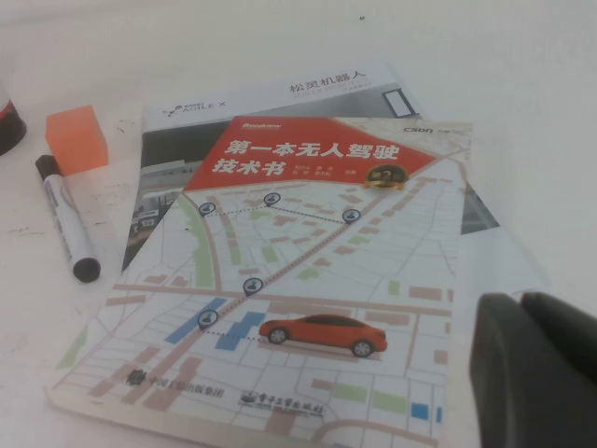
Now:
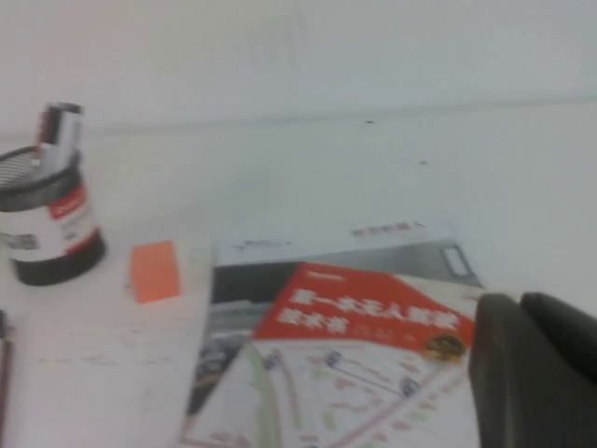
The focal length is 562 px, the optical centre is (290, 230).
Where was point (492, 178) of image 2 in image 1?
[433, 24]
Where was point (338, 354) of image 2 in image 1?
[276, 194]
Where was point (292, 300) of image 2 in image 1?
[226, 151]
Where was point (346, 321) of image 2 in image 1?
[284, 164]
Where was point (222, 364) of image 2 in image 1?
[157, 219]
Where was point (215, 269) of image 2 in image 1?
[144, 135]
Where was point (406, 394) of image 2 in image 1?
[348, 222]
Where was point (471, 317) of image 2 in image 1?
[414, 147]
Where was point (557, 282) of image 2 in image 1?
[500, 109]
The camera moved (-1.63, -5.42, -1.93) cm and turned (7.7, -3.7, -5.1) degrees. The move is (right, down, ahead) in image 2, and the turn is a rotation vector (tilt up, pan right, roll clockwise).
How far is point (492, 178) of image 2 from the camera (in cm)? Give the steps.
Same point in image 1: (433, 24)
Lens distortion: small
With the camera's turn undone = (433, 24) rotated by (-7.7, 3.7, 5.1) degrees = (480, 118)
Shift in y = 118 − 178 = -60 px
Pixels from centre = 118 − 230 = -112 px
Depth = (focal length × move down − pixels from centre × move ahead) / shift = (562 × (-5.42) − (-112) × (-1.93)) / (-60) = (-3046.04 − 216.16) / (-60) = -3262.2 / (-60) = 54.4 cm
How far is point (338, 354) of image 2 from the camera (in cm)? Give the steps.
Same point in image 1: (276, 194)
Lens distortion: small
With the camera's turn undone = (276, 194) rotated by (-7.7, 3.7, 5.1) degrees = (312, 270)
Shift in y = 270 − 354 = -84 px
Pixels from centre = 270 − 230 = 40 px
Depth = (focal length × move down − pixels from centre × move ahead) / shift = (562 × (-5.42) − 40 × (-1.93)) / (-84) = (-3046.04 − (-77.2)) / (-84) = -2968.84 / (-84) = 35.3 cm
